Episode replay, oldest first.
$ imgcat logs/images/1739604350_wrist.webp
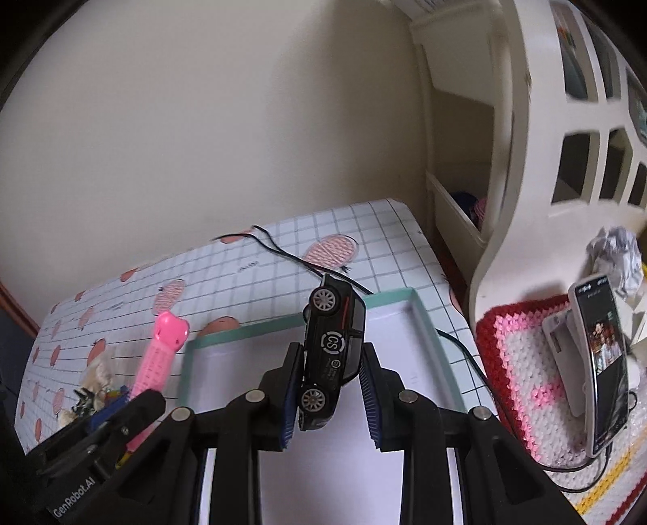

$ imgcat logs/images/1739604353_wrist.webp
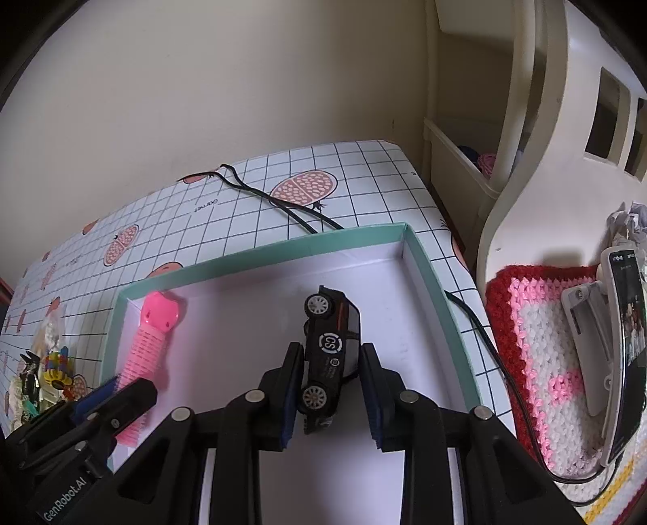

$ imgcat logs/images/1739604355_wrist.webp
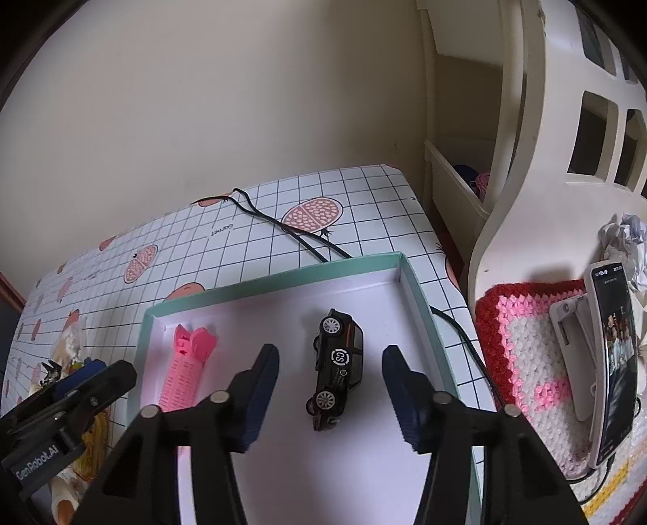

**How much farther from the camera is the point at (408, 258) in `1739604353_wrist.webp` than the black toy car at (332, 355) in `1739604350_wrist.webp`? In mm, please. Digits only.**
54

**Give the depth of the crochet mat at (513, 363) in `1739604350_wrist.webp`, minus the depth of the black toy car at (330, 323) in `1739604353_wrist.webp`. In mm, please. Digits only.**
67

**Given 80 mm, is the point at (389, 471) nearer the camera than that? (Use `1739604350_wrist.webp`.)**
no

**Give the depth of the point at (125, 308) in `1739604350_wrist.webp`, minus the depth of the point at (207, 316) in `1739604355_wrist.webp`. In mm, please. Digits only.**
144

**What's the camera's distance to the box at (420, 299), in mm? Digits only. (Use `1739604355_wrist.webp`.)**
154

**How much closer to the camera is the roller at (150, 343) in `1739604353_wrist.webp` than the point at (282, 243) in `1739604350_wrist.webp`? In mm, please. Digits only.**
216

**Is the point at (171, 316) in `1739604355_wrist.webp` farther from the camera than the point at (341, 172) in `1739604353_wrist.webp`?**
no

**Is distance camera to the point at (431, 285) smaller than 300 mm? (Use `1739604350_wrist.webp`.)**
yes

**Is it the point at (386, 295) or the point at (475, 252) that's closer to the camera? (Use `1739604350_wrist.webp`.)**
point at (386, 295)

